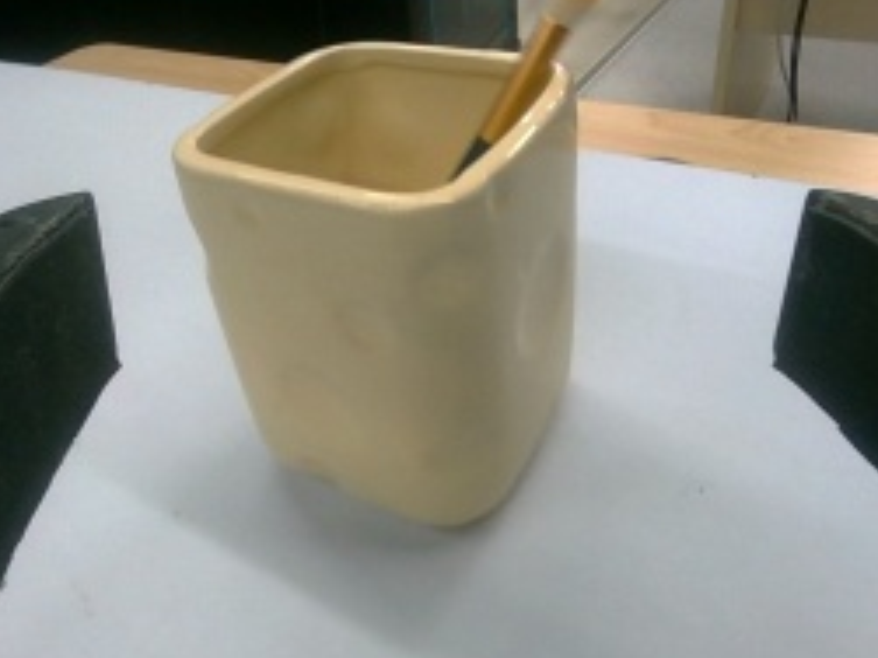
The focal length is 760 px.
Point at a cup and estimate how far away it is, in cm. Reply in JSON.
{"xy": [393, 264], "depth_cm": 15.9}
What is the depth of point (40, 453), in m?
0.08
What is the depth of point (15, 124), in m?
0.51
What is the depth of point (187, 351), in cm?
29.4
